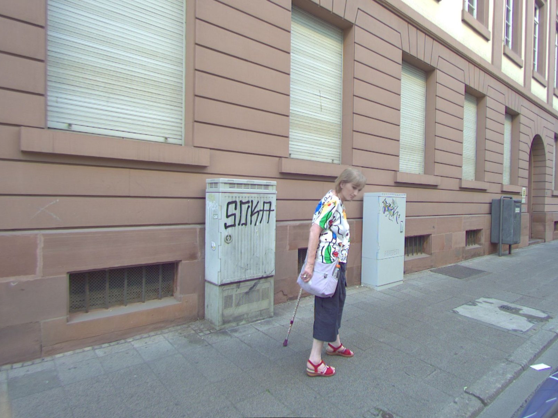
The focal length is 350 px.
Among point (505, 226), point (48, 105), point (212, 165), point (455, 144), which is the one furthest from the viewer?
point (505, 226)

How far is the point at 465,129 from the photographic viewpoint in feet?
28.1

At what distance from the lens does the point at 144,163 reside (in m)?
3.44

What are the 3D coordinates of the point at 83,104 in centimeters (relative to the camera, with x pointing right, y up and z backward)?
(-185, 95, -327)

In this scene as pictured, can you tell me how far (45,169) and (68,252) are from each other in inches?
27.4

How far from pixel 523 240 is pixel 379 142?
8018mm

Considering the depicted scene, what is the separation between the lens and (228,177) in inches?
142

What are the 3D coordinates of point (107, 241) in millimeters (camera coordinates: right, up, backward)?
(-1570, -291, -3200)

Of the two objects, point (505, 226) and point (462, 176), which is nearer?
point (462, 176)

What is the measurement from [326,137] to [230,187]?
2.35m

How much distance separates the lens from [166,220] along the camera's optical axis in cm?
360

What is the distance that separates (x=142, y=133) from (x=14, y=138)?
3.66ft

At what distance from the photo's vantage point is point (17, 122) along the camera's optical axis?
2.80m

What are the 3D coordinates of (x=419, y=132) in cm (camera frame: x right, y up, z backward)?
(294, 154, -719)

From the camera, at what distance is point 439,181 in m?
7.16

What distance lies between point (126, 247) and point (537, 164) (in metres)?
14.7

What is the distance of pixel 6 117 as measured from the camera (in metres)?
2.76

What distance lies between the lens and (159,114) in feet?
12.2

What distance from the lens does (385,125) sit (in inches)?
237

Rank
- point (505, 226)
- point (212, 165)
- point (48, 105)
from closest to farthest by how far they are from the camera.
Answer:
point (48, 105)
point (212, 165)
point (505, 226)

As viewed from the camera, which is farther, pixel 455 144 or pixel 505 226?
pixel 505 226

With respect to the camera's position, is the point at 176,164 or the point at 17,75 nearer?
the point at 17,75

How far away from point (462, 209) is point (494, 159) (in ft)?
7.66
